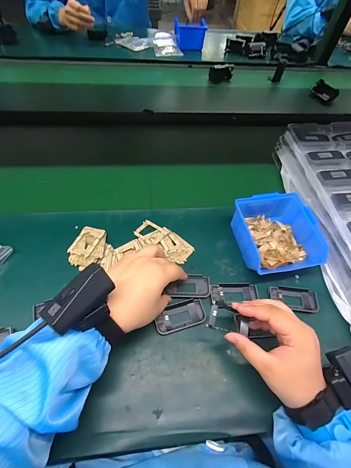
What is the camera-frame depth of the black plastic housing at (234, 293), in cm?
41.8
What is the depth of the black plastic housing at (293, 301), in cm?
42.2
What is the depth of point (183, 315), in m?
0.389
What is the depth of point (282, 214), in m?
0.420
